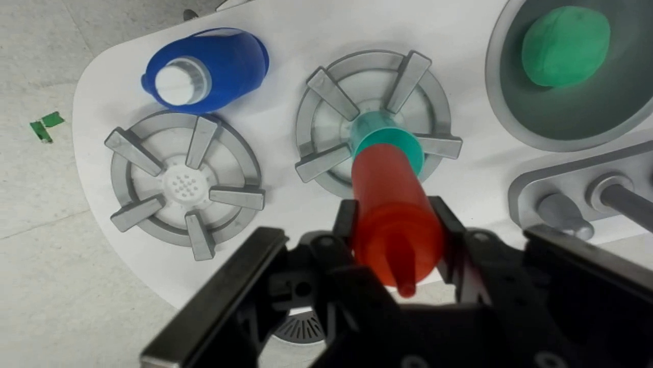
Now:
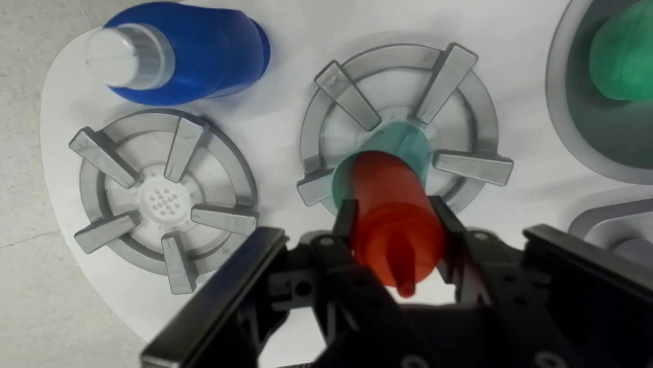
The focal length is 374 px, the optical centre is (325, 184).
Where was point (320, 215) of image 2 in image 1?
[314, 191]
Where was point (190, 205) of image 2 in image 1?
[207, 187]
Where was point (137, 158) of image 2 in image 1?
[160, 150]
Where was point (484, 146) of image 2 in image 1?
[440, 129]
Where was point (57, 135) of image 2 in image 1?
[88, 132]
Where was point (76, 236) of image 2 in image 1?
[112, 218]
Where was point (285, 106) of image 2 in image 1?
[281, 103]
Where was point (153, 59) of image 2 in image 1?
[200, 83]
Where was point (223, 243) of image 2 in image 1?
[235, 216]
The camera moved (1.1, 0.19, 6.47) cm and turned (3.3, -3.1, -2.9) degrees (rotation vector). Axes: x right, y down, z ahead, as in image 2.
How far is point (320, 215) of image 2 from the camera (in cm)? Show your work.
Match in image 1: (314, 191)
Lens distortion: small
With the camera's turn undone = (314, 191) rotated by (-3.3, 3.1, 2.9) degrees = (333, 213)
Shift in x = 333 - 320 = 13 px
Pixels from centre = 333 - 325 = 8 px
Depth = (focal length · move right - pixels from centre · move ahead) / shift = (374 · 1.1 - 8 · 6.47) / 13 = (411.4 - 51.76) / 13 = 359.64 / 13 = 27.7 cm
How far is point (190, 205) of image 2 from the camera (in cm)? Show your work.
Match in image 1: (207, 187)
Lens distortion: small
With the camera's turn undone = (207, 187) rotated by (-3.3, 3.1, 2.9) degrees = (228, 203)
Shift in x = 228 - 190 = 38 px
Pixels from centre = 228 - 325 = -97 px
Depth = (focal length · move right - pixels from centre · move ahead) / shift = (374 · 1.1 - (-97) · 6.47) / 38 = (411.4 - (-627.59)) / 38 = 1038.99 / 38 = 27.3 cm
